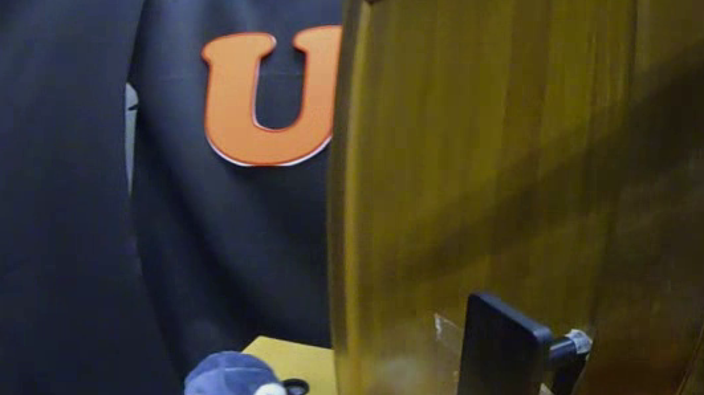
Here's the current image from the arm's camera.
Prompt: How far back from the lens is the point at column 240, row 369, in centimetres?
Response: 35.1 cm.

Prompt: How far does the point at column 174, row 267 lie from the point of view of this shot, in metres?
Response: 0.838 m.

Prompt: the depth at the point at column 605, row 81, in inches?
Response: 4.3 in.

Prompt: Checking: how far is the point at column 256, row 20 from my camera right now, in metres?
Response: 0.744 m.

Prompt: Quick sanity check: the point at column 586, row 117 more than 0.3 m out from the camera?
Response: No.

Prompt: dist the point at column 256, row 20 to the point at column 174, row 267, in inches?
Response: 22.4 in.

